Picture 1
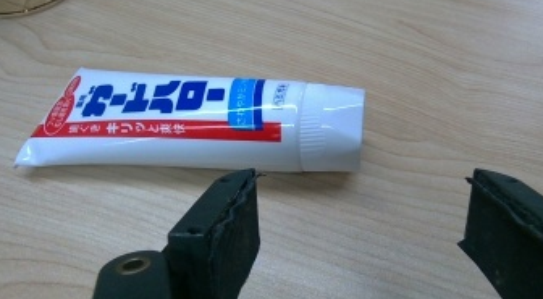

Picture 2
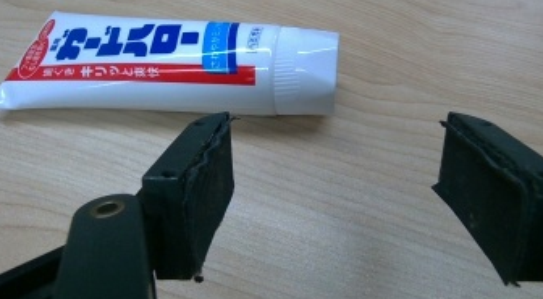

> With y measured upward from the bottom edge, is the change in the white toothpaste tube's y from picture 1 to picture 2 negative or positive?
Positive.
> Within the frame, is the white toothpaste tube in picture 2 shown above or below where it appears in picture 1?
Above.
